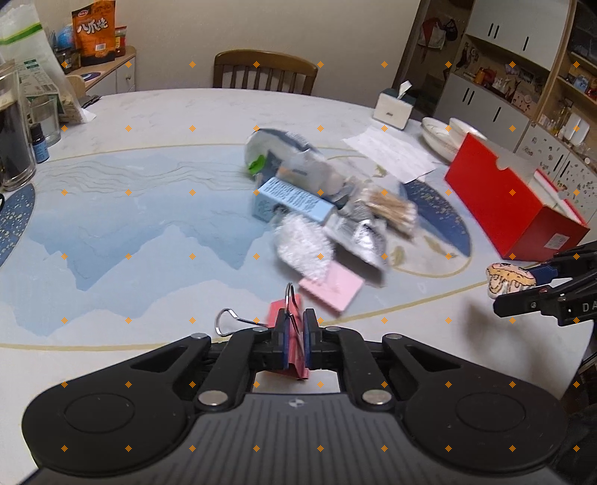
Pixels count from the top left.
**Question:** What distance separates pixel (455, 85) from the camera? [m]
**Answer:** Approx. 1.993 meters

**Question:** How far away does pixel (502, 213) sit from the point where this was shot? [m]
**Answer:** Approx. 0.336 meters

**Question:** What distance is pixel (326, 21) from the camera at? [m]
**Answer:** Approx. 0.957 meters

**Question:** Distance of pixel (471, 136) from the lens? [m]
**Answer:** Approx. 0.391 meters

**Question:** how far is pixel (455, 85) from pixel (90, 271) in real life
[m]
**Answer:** Approx. 2.921 meters

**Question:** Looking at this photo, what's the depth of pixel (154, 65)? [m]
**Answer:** Approx. 0.903 meters

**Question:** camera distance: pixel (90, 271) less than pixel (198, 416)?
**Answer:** No

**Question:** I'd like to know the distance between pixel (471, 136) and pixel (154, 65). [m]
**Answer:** Approx. 1.214 meters

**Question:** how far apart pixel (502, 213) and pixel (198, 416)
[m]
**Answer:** Approx. 0.448 meters

